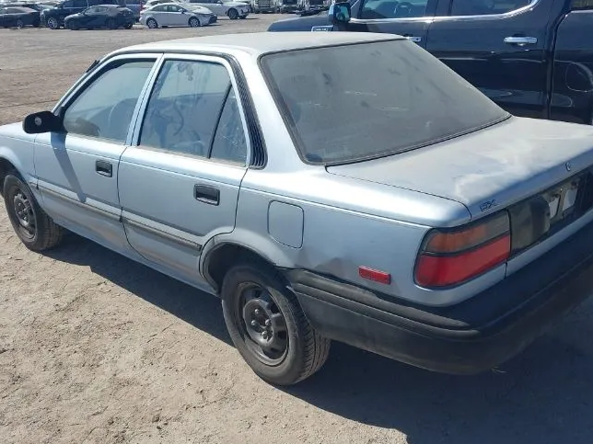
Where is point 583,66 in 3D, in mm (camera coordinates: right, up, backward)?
(2175, 1180, -4789)

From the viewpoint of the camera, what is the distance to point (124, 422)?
306cm

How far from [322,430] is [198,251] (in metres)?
1.09

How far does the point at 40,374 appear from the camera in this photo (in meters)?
3.50

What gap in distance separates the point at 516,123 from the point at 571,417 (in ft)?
5.01

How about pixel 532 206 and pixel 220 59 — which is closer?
pixel 532 206

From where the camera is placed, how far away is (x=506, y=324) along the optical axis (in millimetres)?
2411

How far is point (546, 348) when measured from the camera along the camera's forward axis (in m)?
3.35

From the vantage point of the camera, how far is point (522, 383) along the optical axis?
3088mm

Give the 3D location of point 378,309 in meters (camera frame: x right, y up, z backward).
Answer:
(0.32, -0.34, -2.49)

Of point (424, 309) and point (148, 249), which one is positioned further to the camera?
point (148, 249)

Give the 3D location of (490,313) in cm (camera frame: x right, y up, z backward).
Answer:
(74, -35, -240)

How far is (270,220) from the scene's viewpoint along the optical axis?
2804 millimetres

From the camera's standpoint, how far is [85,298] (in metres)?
4.34

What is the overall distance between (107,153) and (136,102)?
1.15 ft

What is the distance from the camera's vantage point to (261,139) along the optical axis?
9.59 feet

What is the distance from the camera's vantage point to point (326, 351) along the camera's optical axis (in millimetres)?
3027

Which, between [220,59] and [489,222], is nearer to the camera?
[489,222]

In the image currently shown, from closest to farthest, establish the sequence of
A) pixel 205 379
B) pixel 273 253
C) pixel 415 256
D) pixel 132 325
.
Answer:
pixel 415 256
pixel 273 253
pixel 205 379
pixel 132 325

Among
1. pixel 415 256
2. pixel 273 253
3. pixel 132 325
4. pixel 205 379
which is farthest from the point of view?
pixel 132 325

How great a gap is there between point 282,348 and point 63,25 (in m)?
39.5

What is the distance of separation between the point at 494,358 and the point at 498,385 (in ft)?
2.50

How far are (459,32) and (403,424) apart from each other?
12.5 ft
